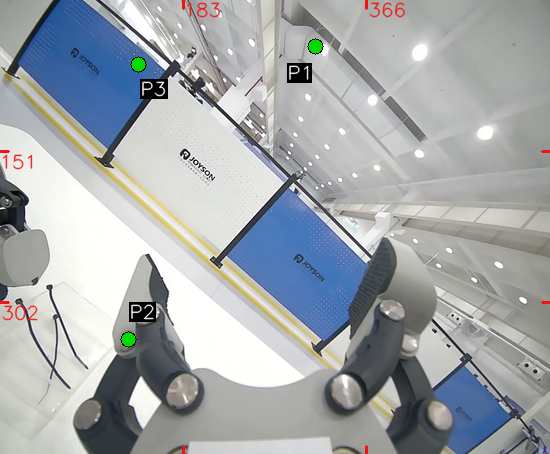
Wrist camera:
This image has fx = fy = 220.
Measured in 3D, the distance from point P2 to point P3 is 6.9 ft.
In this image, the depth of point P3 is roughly 5.0 ft.
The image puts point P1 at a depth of 16.0 ft.
